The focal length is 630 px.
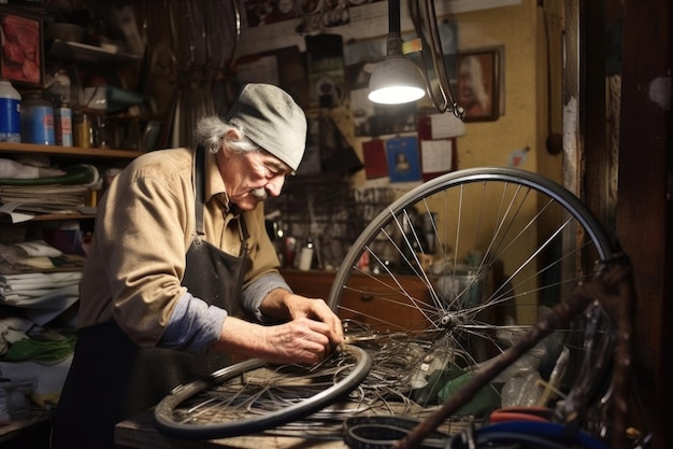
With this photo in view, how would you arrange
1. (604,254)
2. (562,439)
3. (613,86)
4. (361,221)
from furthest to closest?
(361,221) > (613,86) > (604,254) > (562,439)

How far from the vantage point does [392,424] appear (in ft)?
4.17

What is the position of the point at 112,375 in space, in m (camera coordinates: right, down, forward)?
(-0.64, 0.43, 1.82)

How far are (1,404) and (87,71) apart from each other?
1907 millimetres

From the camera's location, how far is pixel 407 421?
1.27 metres

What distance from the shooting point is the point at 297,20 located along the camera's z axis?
11.6 feet

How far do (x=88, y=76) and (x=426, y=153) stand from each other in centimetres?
194

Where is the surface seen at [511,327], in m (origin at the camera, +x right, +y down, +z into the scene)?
(0.48, 0.29, 1.76)

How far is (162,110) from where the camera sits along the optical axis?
12.8ft

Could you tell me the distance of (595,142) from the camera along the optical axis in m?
1.90

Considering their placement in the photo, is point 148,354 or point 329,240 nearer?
point 148,354

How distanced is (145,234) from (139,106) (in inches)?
92.1

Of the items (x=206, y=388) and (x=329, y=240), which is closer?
(x=206, y=388)

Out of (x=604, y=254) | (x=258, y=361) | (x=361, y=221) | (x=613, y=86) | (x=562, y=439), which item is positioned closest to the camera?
(x=562, y=439)

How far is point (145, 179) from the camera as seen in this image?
171 cm

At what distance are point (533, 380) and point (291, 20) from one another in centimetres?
263

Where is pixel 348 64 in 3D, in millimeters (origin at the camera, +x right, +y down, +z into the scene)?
(66, -861, 3408)

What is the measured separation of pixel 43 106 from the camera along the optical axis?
3.04m

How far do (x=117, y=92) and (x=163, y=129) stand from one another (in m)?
0.33

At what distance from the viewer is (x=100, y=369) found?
1.84 meters

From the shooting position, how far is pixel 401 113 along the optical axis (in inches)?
129

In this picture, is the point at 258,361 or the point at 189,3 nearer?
the point at 258,361

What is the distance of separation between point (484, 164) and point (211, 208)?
1.61 meters
